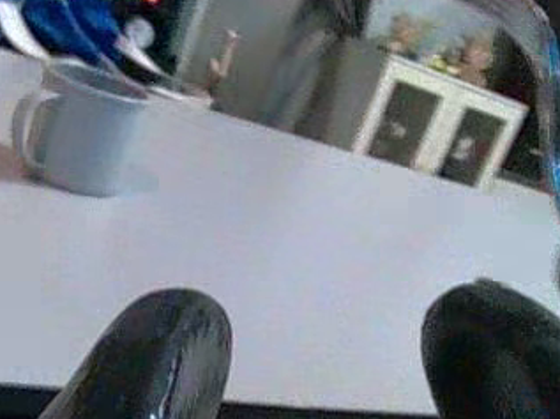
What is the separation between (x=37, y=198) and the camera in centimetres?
46.6

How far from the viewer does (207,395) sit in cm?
9.2

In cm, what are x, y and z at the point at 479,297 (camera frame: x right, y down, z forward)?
(2.6, 1.1, 9.2)

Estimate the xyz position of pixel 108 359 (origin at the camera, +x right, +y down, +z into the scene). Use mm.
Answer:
(-18, 16, 76)

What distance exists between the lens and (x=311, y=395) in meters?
0.377

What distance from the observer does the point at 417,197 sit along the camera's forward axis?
87.1 cm

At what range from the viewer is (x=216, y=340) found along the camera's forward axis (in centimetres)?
9.8

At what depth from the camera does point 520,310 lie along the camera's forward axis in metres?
0.086

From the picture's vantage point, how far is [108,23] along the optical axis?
0.978m

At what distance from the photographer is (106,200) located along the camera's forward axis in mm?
510

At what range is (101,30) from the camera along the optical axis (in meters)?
0.974

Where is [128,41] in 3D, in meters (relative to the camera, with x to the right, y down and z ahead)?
(-0.213, -0.234, 1.021)

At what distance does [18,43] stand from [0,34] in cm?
2.4
